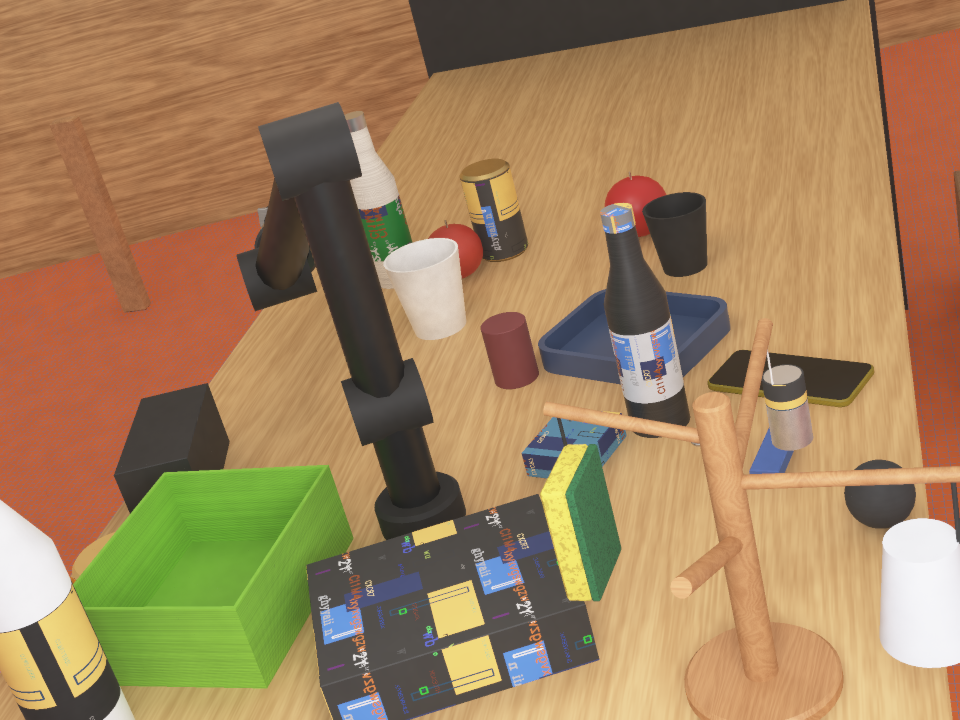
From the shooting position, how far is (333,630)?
3.658 ft

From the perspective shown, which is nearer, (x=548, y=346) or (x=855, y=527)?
(x=855, y=527)

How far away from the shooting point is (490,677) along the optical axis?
1081mm

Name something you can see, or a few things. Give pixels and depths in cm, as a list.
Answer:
- sponge (581, 522): 93.5 cm
- cylinder (509, 350): 149.3 cm

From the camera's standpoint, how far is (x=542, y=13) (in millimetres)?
2617

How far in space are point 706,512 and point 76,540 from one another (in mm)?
1822

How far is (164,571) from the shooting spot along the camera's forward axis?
1340mm

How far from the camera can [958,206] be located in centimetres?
265.9

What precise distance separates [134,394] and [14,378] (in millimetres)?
451

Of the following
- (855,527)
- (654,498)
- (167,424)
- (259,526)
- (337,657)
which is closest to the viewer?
(337,657)

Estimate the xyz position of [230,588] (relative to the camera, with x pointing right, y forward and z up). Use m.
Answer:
(-0.233, 1.301, -0.213)

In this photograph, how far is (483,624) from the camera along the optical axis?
107.6cm

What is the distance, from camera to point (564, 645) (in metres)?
1.081

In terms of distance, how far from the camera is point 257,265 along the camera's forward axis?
4.647ft

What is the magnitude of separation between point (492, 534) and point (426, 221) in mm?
917

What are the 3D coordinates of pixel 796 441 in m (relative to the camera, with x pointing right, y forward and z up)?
(0.251, 1.108, -0.065)

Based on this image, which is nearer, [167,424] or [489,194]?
[167,424]

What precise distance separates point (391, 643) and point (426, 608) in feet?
0.146
